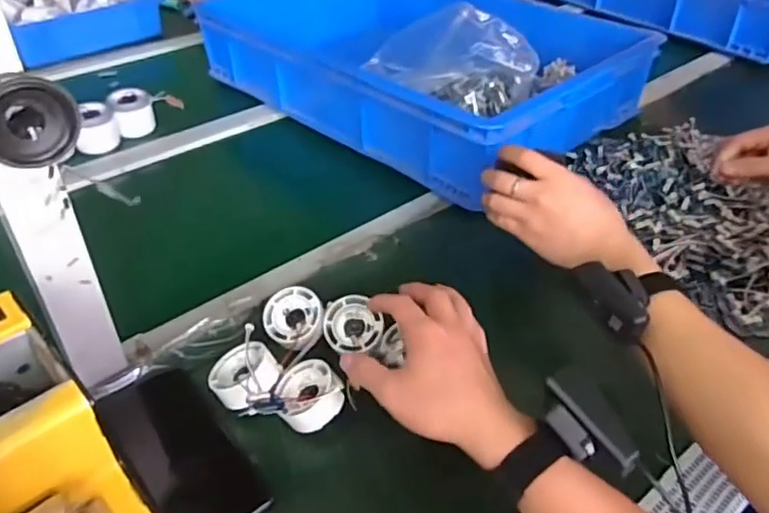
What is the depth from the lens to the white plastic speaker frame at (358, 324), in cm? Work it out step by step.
Edge pixels: (322, 327), (386, 328)
Physical size across the line of sight ≈ 5.8 cm
Size in the image = √((386 - 322)² + (328 - 327)²) = 64 px
Focal length ≈ 610 px
Depth = focal length × physical size / size in the image = 610 × 5.8 / 64 = 55.3 cm
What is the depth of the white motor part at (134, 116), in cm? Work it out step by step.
Edge pixels: (132, 87), (131, 140)
Physical size across the line of sight ≈ 7.6 cm
Size in the image = √((132 - 131)² + (140 - 87)²) = 53 px
Depth = focal length × physical size / size in the image = 610 × 7.6 / 53 = 87.5 cm
